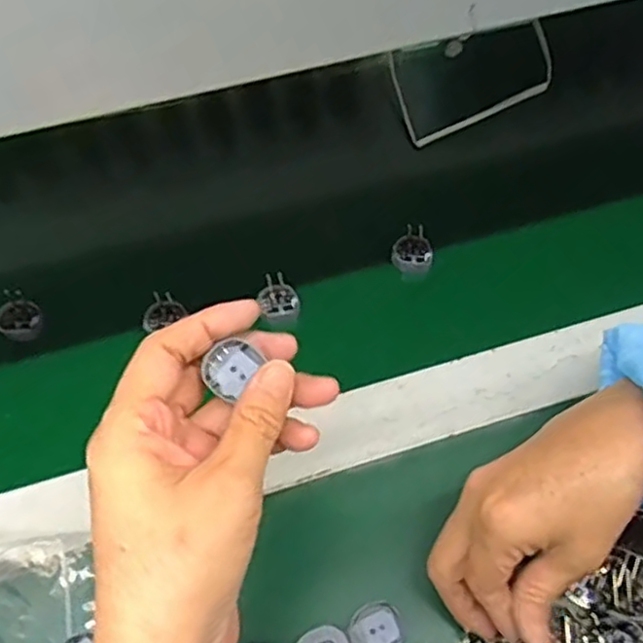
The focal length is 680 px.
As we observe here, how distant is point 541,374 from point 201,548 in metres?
0.272

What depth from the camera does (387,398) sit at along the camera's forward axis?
0.433 meters

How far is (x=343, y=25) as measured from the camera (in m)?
0.597

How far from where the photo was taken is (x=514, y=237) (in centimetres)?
52.2

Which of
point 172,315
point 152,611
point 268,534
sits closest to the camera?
point 152,611

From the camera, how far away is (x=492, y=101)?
2.228ft

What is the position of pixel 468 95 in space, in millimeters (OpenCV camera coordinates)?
(153, -236, 693)

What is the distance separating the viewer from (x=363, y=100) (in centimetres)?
66.7

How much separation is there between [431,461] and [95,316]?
0.474 metres

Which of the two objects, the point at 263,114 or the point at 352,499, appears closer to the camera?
the point at 352,499

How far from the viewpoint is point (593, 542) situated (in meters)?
0.303

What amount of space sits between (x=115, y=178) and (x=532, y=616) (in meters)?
0.571

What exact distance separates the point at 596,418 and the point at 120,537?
8.41 inches

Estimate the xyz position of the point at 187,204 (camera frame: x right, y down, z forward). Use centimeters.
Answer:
(-14.2, -12.5, 73.2)

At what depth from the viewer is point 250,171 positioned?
2.354ft

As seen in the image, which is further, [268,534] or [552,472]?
[268,534]

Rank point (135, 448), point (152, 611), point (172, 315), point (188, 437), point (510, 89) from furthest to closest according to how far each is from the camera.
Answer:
point (510, 89)
point (172, 315)
point (188, 437)
point (135, 448)
point (152, 611)

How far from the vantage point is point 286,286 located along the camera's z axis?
0.479 meters

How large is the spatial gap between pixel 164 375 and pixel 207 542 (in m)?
0.069

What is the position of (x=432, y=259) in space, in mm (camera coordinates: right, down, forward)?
(81, -46, 491)

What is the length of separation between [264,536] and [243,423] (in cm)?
15.8

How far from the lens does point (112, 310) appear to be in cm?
76.0

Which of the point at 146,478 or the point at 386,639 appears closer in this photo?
the point at 146,478
